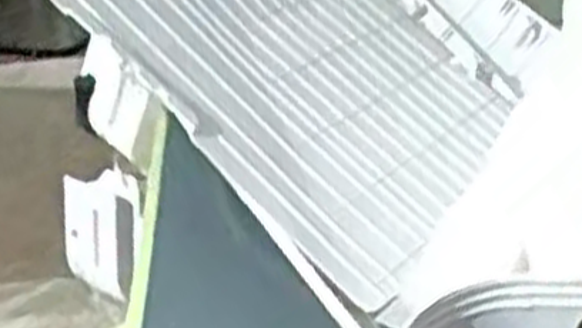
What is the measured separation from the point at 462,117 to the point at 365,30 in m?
0.137

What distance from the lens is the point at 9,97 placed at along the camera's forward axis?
218.8 cm

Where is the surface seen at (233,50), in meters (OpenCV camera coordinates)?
(-0.055, -0.108, 1.020)

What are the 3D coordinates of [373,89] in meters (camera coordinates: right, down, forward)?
(0.082, -0.074, 1.065)

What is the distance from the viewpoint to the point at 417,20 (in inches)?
46.81

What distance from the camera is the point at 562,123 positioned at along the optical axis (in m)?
0.838

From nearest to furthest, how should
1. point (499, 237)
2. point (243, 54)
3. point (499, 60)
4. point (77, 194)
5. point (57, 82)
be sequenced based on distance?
point (499, 237), point (243, 54), point (499, 60), point (77, 194), point (57, 82)

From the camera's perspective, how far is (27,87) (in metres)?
2.266

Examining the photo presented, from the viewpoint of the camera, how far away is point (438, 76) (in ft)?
3.749

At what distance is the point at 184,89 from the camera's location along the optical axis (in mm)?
887

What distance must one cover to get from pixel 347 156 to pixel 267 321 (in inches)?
7.92

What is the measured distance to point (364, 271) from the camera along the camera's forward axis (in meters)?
0.893

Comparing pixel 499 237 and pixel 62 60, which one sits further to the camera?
pixel 62 60

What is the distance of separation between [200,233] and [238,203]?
4.0 centimetres

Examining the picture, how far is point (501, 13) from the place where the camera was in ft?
4.076

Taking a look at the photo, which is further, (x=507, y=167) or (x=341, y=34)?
(x=341, y=34)

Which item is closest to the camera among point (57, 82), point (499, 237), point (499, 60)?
point (499, 237)

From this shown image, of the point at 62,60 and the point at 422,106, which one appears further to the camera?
the point at 62,60

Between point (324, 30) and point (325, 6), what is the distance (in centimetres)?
4.5

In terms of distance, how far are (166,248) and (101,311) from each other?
0.598 meters

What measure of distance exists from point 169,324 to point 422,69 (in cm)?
41.9

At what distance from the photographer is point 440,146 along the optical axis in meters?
1.036

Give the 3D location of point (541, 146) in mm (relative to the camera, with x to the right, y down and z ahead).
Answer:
(196, -14, 836)
